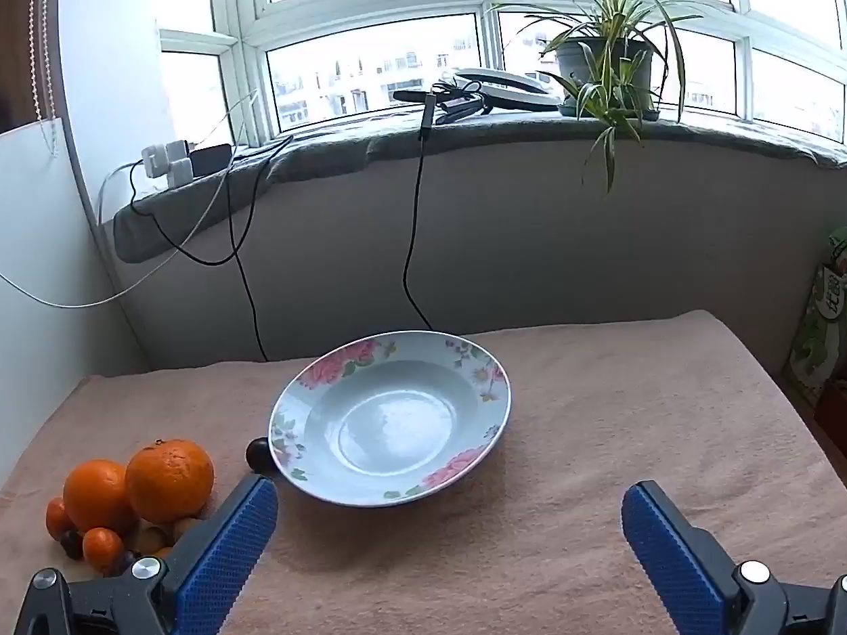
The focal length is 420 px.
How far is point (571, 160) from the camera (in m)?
0.440
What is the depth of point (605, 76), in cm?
31.0
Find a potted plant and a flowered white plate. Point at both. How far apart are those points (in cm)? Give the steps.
Potted plant: pixel (619, 46), depth ≈ 33.8 cm
Flowered white plate: pixel (393, 415), depth ≈ 32.4 cm
Offset across the image ≈ 46.1 cm
Depth offset = 33.8 - 32.4 = 1.4 cm
Total distance = √(offset across the image² + depth offset²) = √(46.1² + 1.4²) = 46.1 cm
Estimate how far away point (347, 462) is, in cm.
28.9
